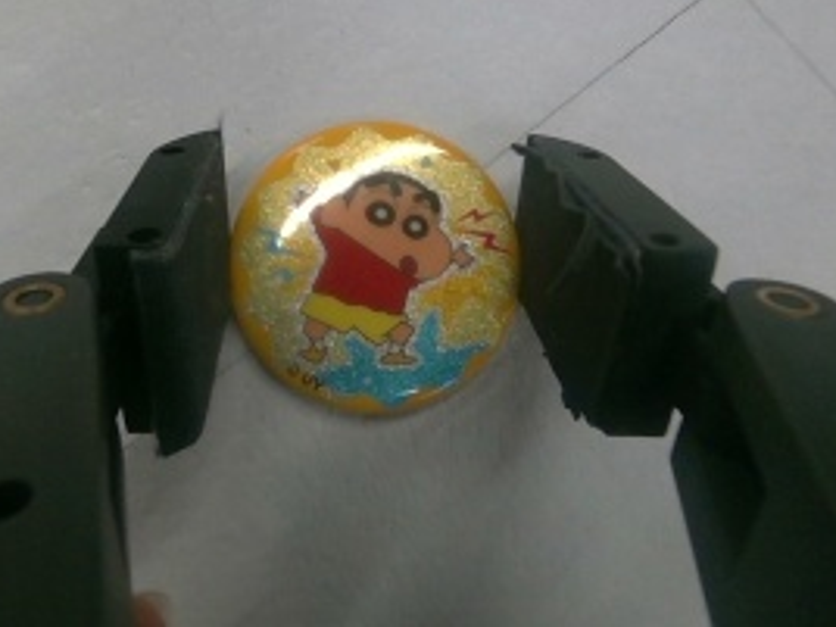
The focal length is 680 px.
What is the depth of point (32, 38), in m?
0.110
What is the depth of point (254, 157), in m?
0.108
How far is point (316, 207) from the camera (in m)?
0.093
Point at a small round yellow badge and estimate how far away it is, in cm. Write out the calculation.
Position in the image: (375, 257)
Edge pixels: (374, 123), (374, 413)
Apparent size = 413 - 123 = 290 px
Physical size ≈ 4.0 cm
Distance from the camera = focal length × physical size / apparent size = 680 × 4.0 / 290 = 9.4 cm
